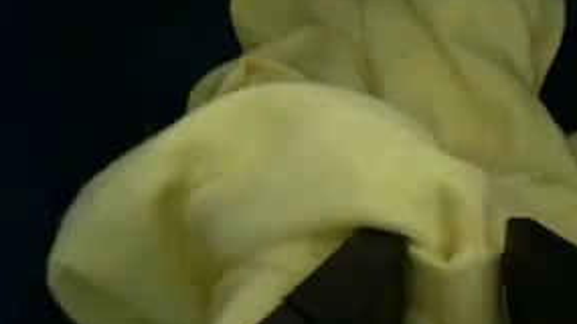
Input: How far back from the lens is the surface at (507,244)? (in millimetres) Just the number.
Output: 99
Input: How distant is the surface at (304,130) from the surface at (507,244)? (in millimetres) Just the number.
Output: 36
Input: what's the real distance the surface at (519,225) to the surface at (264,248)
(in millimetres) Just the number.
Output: 39
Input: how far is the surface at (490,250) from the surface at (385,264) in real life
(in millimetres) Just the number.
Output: 19
